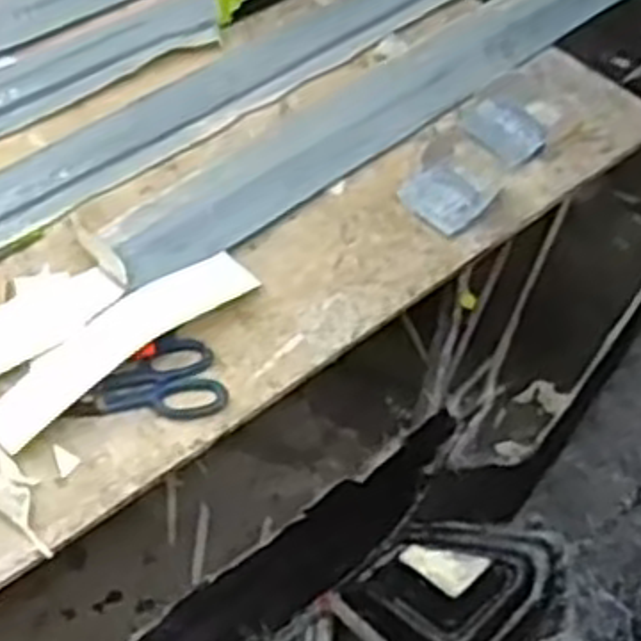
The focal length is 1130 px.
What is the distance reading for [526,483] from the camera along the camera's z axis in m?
1.381

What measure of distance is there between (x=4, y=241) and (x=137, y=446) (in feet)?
1.069

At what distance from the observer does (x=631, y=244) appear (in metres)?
2.174

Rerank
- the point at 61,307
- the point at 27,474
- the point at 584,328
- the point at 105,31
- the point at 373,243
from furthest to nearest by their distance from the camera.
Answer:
the point at 584,328 > the point at 105,31 > the point at 373,243 > the point at 61,307 > the point at 27,474

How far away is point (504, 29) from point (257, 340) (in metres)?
0.649

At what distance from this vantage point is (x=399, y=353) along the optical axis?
73.09 inches

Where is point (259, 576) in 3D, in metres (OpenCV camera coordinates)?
(-0.073, 0.302, 1.313)

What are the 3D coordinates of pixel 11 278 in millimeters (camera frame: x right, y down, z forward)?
(-350, -47, 1260)

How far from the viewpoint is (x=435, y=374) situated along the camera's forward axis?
1.538 meters

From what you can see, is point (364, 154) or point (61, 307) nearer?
point (61, 307)

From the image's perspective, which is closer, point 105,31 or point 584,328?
point 105,31

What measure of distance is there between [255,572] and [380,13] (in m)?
0.804

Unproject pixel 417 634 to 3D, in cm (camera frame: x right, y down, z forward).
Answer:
(11.0, 35.7, 127.4)

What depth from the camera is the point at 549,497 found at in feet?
4.480

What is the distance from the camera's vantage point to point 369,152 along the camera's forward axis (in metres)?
1.432

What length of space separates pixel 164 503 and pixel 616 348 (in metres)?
0.725

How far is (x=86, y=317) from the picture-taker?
1.209 meters

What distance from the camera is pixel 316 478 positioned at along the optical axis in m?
1.802

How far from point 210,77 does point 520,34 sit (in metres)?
0.431

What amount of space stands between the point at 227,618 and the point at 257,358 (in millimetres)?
318

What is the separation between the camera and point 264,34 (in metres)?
1.578

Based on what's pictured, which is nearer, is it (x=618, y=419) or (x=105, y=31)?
(x=618, y=419)

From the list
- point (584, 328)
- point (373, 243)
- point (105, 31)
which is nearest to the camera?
point (373, 243)
